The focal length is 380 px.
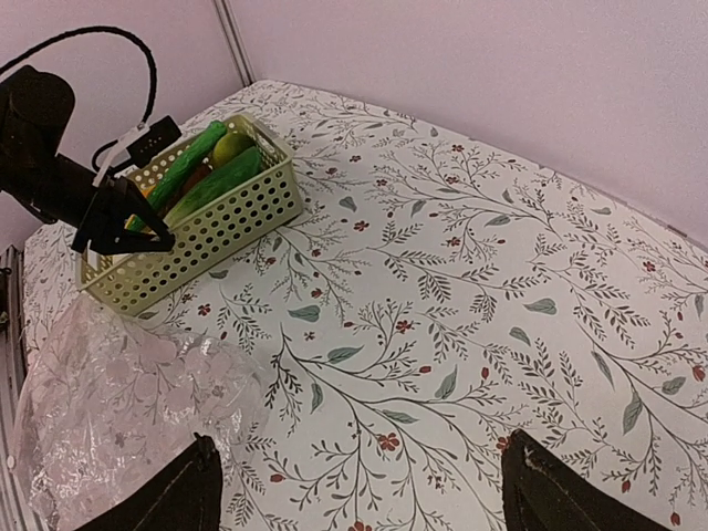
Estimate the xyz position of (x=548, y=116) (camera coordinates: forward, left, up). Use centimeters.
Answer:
(41.6, -24.7, 18.8)

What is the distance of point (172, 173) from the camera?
44.9cm

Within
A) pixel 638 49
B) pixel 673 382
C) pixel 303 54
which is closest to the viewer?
pixel 673 382

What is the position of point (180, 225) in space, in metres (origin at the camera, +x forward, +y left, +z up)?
(0.368, 0.184, 0.040)

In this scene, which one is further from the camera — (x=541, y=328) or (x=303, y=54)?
(x=303, y=54)

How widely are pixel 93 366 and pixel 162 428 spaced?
14.6cm

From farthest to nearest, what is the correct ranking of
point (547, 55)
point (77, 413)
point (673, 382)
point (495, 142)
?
point (495, 142)
point (547, 55)
point (77, 413)
point (673, 382)

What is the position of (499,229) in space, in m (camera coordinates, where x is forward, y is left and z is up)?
(0.390, -0.157, 0.037)

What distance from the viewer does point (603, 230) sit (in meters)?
0.359

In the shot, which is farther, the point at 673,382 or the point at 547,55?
the point at 547,55

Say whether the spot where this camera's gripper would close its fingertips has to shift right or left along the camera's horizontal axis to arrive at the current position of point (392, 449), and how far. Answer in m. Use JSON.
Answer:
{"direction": "right", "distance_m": 0.027}

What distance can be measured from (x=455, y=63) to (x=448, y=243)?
0.902ft

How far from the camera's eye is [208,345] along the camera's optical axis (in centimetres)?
36.0

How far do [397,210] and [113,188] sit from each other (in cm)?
30.8

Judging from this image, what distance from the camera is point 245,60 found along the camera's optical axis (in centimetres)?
84.9

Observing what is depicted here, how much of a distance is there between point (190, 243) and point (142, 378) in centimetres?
15.8

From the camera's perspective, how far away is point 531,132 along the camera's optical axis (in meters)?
0.451

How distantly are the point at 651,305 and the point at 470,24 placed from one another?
39.4cm

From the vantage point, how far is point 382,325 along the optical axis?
34.0 centimetres

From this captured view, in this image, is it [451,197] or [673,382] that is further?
[451,197]

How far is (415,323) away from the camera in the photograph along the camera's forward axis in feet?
1.099

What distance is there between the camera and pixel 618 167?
0.380 metres

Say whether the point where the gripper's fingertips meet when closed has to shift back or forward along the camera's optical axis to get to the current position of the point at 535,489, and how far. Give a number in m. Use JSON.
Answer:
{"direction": "back", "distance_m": 0.022}

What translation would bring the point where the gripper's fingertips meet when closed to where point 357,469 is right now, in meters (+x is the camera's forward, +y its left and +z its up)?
(0.165, 0.000, -0.105)

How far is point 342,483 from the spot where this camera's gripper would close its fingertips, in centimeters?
19.6

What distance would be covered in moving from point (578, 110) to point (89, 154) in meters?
0.940

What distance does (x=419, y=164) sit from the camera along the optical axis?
1.608 ft
